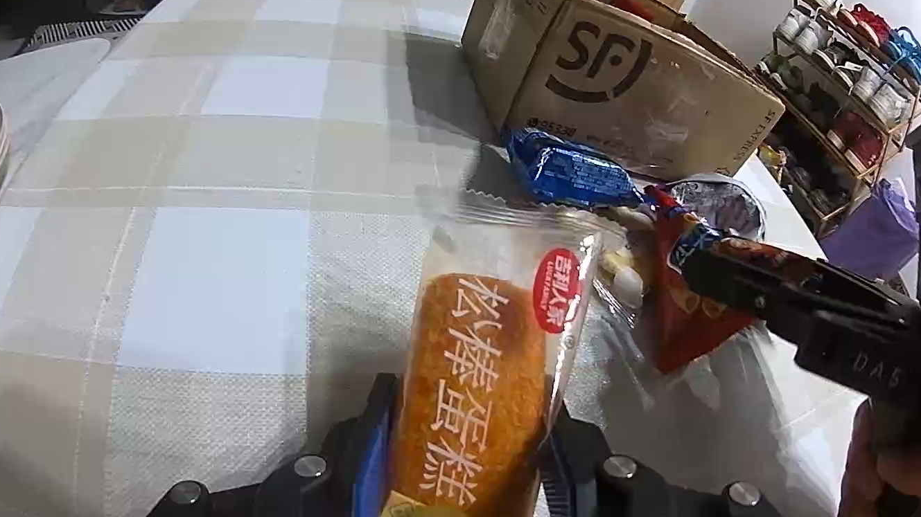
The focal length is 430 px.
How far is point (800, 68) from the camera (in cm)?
134.4
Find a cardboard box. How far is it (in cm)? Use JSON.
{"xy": [664, 99], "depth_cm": 22.9}
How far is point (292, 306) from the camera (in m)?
0.149
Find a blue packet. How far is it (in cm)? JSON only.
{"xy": [560, 171], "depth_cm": 19.9}
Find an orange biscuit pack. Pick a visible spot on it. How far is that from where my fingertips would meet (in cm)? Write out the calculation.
Where the fingertips would meet: pixel (469, 389), depth ≈ 13.1 cm
Orange biscuit pack: pixel (506, 280), depth ≈ 10.7 cm
Forward = object depth - fingertip depth = 10.7 - 13.1 = -2.4 cm
Right of the fingertips ≈ 0.9 cm
Down from the fingertips ≈ -3.4 cm
Distance = sqrt(forward^2 + right^2 + down^2) = sqrt((-2.4)^2 + 0.9^2 + (-3.4)^2) = 4.3 cm
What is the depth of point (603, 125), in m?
0.243
